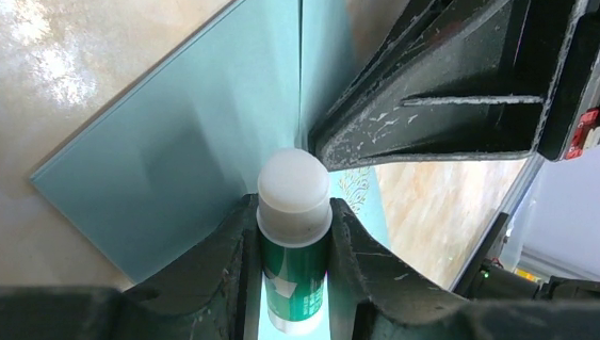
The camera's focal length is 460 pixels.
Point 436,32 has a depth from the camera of 145mm.
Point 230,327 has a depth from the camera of 83mm.
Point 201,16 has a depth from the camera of 113mm.
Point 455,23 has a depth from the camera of 141mm.
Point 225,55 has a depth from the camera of 123mm.
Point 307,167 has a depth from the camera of 110mm.
